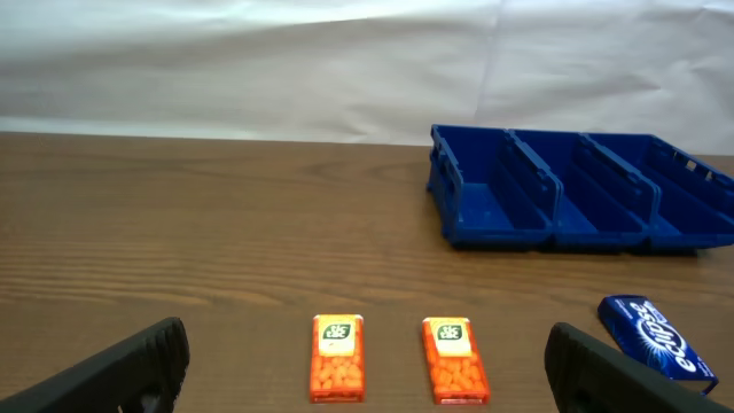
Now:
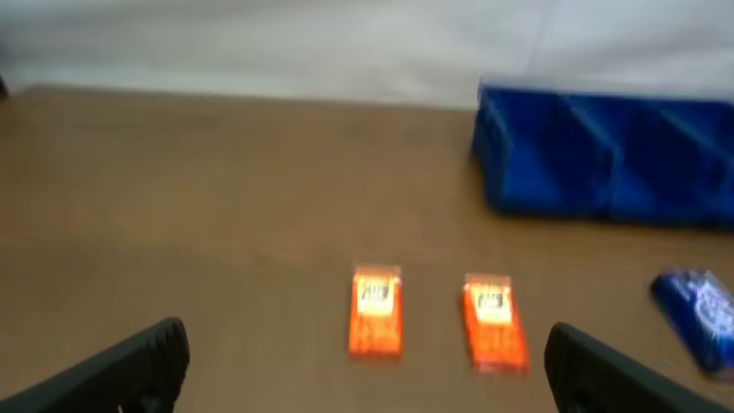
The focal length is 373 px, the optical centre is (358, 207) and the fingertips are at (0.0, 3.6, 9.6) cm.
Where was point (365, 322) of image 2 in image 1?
[327, 361]
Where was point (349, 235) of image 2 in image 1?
[309, 276]
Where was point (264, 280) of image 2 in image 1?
[222, 325]
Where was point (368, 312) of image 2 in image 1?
[330, 351]
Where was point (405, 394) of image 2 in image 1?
out of view
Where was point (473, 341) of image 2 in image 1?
[434, 374]
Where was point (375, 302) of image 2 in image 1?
[337, 340]
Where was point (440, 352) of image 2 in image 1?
[403, 388]
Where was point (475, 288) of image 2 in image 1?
[435, 321]
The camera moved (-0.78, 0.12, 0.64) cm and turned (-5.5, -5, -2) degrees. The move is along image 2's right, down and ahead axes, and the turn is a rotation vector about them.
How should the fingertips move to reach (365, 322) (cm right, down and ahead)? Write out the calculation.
Same point in image 1: (327, 361)
Lens distortion: small, but there's too little parallax to triangulate reliably
Depth ≈ 26.7 cm
Right of the camera = (x - centre x) · depth / focal length = (365 - 358) · 26.7 / 373 = 0.5 cm
Down from the camera = (y - centre y) · depth / focal length = (322 - 207) · 26.7 / 373 = 8.2 cm
Offset = (right, down, depth) - fingertips = (0.5, 8.2, 26.7) - (0.0, 3.6, 9.6) = (0.5, 4.6, 17.1) cm
Between the fingers? no
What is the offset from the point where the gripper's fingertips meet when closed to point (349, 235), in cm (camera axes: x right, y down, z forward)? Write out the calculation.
Same point in image 1: (309, 276)
Lens distortion: small
Without the rotation = (309, 276) rotated by (5.5, 5, 2) degrees = (341, 238)
Shift in x = 341 - 349 = -8 px, too small to triangulate
Depth ≈ 35.2 cm
Right of the camera = (x - centre x) · depth / focal length = (349 - 358) · 35.2 / 373 = -0.8 cm
Down from the camera = (y - centre y) · depth / focal length = (235 - 207) · 35.2 / 373 = 2.6 cm
Offset = (right, down, depth) - fingertips = (-0.8, 2.6, 35.2) - (0.0, 3.6, 9.6) = (-0.8, -1.0, 25.6) cm
Between the fingers? no
